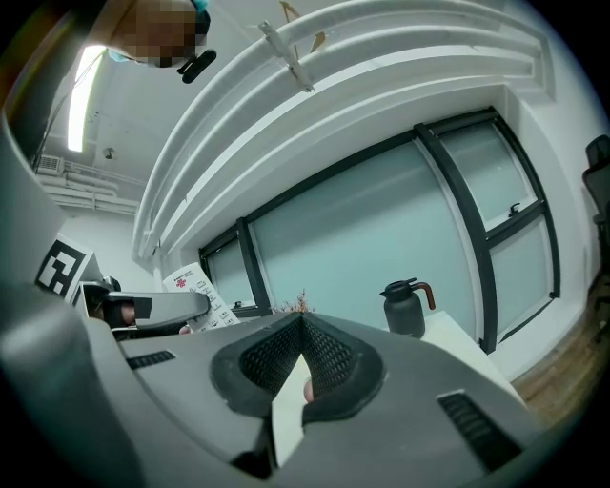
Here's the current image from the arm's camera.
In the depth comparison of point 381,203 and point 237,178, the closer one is point 381,203.
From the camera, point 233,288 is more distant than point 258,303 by 11.0 inches.
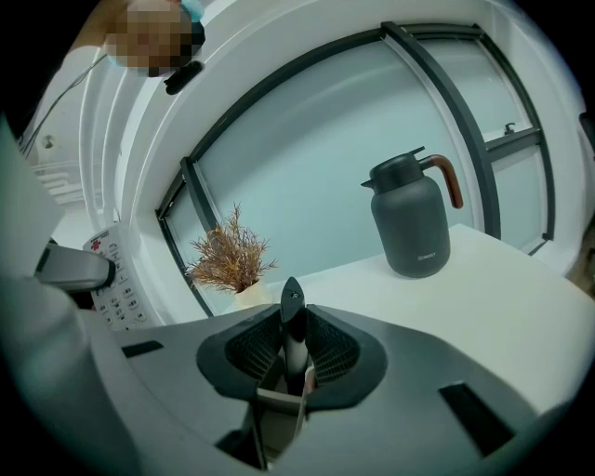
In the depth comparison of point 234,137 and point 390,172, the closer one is point 390,172.
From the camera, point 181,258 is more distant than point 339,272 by 40.5 inches.
